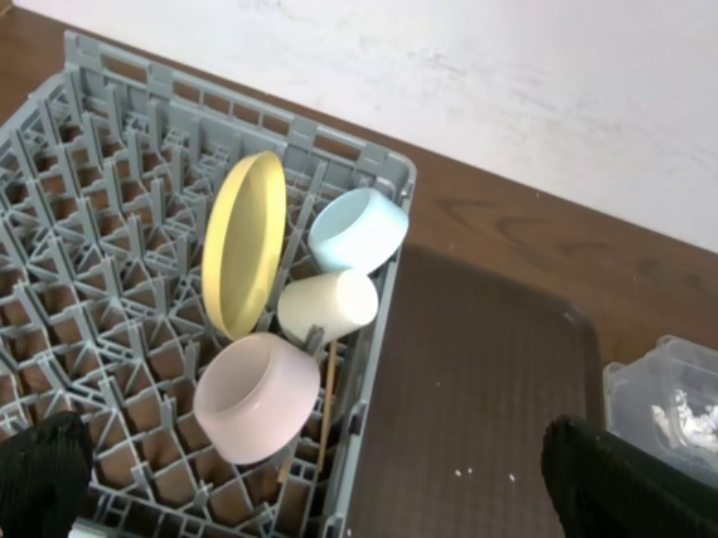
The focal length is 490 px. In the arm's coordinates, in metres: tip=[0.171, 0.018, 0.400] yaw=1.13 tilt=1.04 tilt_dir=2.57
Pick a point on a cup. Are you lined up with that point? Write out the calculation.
Cup: at (256, 390)
Going straight down, the gripper lands: below the picture
Offset right in the picture: about 0.024 m
Offset up in the picture: about 0.105 m
Picture right, in the arm's axes = (cos(yaw), sin(yaw)) = (cos(1.13), sin(1.13)) = (0.427, 0.904)
Picture up, in the arm's axes = (-sin(yaw), cos(yaw)) = (-0.904, 0.427)
Move = offset right * picture right + offset up * picture up = 0.024 * (0.427, 0.904) + 0.105 * (-0.904, 0.427) = (-0.085, 0.067) m
Goal = tip + move = (0.171, 0.018) + (-0.085, 0.067) = (0.086, 0.085) m
Distance to move = sqrt((-0.085)^2 + 0.067^2) = 0.108 m
Lined up (within 0.02 m)? 0.108 >= 0.02, so no
